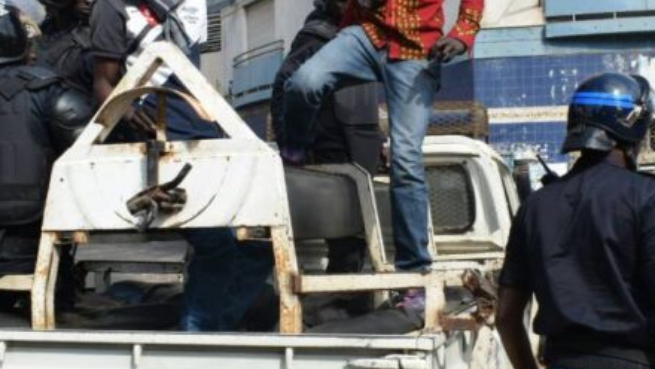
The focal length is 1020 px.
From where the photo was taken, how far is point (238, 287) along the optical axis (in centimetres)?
381

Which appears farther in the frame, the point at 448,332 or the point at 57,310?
the point at 57,310

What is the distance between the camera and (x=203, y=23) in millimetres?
4531

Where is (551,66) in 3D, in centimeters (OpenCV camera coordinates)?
(320, -169, 1440)

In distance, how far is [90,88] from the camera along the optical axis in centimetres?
451

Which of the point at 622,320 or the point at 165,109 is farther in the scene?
the point at 165,109

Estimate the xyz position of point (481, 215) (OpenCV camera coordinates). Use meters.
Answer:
(0.90, 0.18, 5.93)

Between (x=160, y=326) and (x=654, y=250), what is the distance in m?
1.92

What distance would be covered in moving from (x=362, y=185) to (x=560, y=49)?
10.9 meters

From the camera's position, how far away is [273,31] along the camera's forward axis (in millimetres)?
21999

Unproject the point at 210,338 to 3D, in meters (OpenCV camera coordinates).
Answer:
(-0.35, 0.46, 3.02)

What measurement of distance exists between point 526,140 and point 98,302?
418 inches

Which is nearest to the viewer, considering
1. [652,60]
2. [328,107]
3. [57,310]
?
[57,310]

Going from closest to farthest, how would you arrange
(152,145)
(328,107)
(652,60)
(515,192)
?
(152,145) → (328,107) → (515,192) → (652,60)

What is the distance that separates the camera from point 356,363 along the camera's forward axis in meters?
2.86

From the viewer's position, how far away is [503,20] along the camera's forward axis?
1463 cm

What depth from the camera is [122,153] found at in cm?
345

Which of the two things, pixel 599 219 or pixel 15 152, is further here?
pixel 15 152

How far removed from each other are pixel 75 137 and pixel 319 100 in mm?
1062

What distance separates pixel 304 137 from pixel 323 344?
5.76 feet

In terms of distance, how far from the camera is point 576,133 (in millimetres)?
3059

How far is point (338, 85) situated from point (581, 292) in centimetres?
181

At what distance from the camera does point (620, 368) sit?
279 centimetres
